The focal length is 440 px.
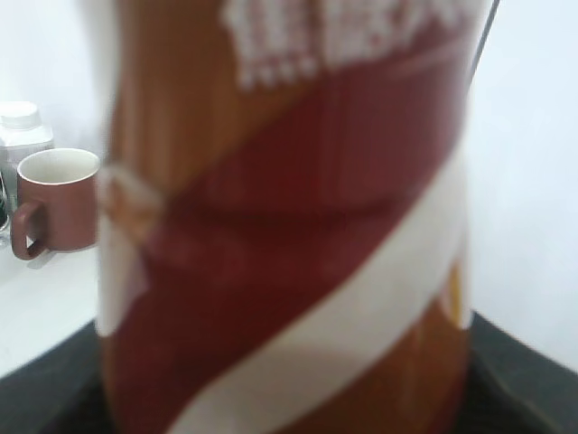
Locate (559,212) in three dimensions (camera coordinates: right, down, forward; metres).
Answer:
(0.261, 0.012, 0.435)

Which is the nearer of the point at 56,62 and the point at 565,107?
the point at 565,107

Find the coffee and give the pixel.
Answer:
(289,235)

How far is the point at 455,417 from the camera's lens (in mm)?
76

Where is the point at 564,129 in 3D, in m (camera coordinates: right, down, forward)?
(0.245, -0.064, 0.401)

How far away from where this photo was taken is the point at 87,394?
65mm

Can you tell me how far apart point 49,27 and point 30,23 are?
0.027 m

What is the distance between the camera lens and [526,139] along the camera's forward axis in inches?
16.36

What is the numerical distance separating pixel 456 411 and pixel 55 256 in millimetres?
538

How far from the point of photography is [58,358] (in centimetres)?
7.5

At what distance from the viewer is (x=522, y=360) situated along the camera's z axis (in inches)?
2.90

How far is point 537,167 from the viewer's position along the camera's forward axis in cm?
42.3

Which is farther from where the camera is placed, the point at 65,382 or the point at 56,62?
the point at 56,62

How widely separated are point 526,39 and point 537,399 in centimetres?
39.7

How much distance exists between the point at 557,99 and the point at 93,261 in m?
0.508

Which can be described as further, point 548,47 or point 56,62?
point 56,62

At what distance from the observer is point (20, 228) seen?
1.506 ft

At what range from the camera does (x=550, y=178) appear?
0.424 meters
